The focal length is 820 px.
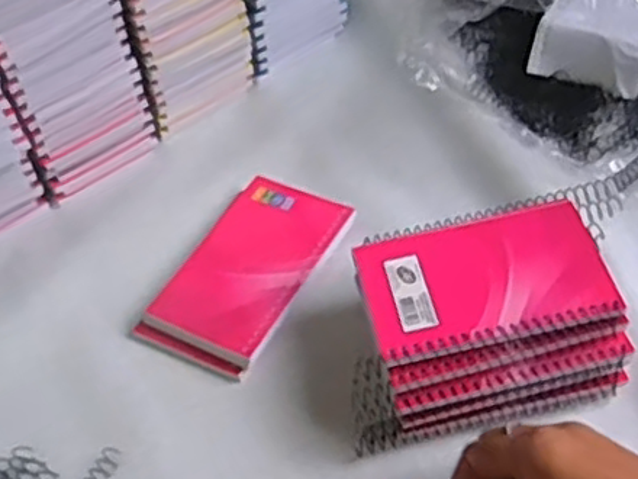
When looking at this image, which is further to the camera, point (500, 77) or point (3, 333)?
point (500, 77)

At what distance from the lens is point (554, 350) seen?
0.431 m

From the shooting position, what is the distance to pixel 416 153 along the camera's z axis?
0.594 metres

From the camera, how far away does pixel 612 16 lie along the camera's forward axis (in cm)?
57.1

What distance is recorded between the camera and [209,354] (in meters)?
0.497

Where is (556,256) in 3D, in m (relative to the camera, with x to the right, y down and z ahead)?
(0.131, 0.009, 0.450)

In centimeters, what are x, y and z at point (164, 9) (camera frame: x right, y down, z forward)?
(-10.7, -16.0, 57.3)

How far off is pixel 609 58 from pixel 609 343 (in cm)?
23.7

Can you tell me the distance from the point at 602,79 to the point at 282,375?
313mm

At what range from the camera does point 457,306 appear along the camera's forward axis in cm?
43.7

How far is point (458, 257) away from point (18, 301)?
0.968 ft

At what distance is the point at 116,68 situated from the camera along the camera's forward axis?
57.7cm

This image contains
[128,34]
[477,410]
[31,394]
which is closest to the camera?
[477,410]

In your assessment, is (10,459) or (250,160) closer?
(10,459)

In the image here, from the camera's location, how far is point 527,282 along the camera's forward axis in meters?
0.440

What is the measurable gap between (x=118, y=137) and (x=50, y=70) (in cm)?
8.0

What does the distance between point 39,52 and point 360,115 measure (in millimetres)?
233

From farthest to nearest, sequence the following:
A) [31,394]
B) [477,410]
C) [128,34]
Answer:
[128,34], [31,394], [477,410]

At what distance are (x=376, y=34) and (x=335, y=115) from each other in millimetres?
92

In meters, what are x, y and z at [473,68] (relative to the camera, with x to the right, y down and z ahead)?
(0.118, -0.130, 0.626)

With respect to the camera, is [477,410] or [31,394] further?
[31,394]

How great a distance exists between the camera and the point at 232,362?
0.491 metres

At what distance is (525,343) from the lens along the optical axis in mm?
426
